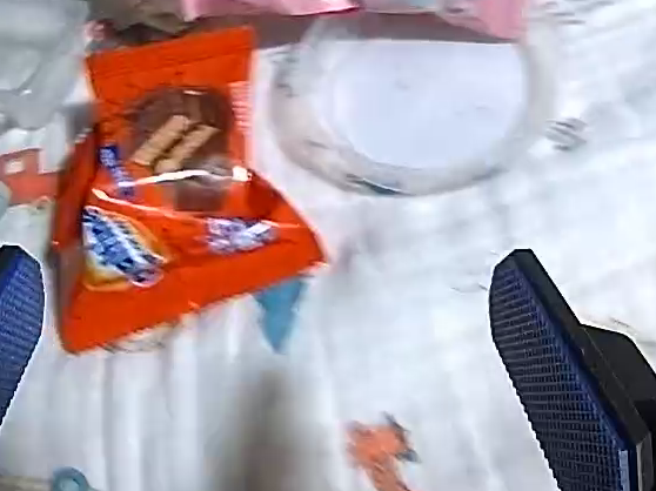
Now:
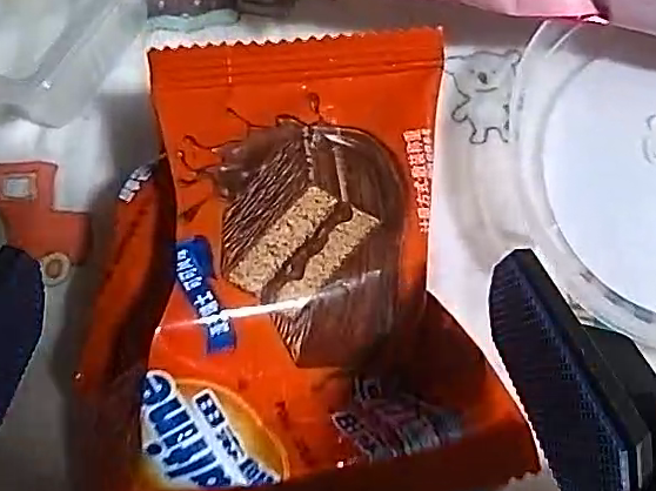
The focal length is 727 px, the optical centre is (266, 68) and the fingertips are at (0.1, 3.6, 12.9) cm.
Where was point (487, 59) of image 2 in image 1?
[297, 50]
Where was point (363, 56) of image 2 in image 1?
[206, 48]
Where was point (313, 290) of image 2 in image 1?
[180, 166]
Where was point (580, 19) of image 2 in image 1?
[343, 12]
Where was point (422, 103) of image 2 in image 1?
[242, 68]
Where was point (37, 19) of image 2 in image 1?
[20, 69]
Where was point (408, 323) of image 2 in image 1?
[240, 185]
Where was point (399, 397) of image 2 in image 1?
[235, 222]
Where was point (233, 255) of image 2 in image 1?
[133, 149]
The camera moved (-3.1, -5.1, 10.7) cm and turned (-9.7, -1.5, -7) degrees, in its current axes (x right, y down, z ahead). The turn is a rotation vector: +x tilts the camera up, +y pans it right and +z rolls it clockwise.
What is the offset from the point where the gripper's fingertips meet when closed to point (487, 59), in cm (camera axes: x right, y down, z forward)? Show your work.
Same point in image 1: (297, 50)
Lens distortion: small
Without the rotation = (297, 50) rotated by (9.7, 1.5, 7) degrees = (326, -69)
Shift in x = 326 - 487 = -161 px
Pixels from centre = 326 - 266 = 60 px
Depth = (focal length * move right - pixels from centre * move ahead) / shift = (727 * (-3.1) - 60 * 10.7) / (-161) = (-2253.7 - 642) / (-161) = -2895.7 / (-161) = 18.0 cm
Right of the camera ~ 5.7 cm
Down from the camera ~ -0.2 cm
Offset = (right, down, depth) - fingertips = (5.7, -0.2, 18.0) - (0.1, 3.6, 12.9) = (5.6, -3.8, 5.1) cm
Is that point where the fingertips would close? no
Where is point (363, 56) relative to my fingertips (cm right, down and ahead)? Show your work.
Same point in image 1: (206, 48)
Lens distortion: small
Without the rotation = (206, 48) rotated by (9.7, 1.5, 7) degrees = (235, -83)
Shift in y = -83 - 56 = -139 px
Pixels from centre = -83 - 68 = -151 px
Depth = (focal length * move down - pixels from centre * move ahead) / shift = (727 * (-5.1) - (-151) * 10.7) / (-139) = (-3707.7 - (-1615.7)) / (-139) = -2092 / (-139) = 15.1 cm
Right of the camera = (x - centre x) * depth / focal length = (363 - 266) * 15.1 / 727 = 2.0 cm
Down from the camera = (y - centre y) * depth / focal length = (56 - 68) * 15.1 / 727 = -0.2 cm
Offset = (right, down, depth) - fingertips = (2.0, -0.2, 15.1) - (0.1, 3.6, 12.9) = (1.9, -3.8, 2.2) cm
Is that point where the fingertips would close? no
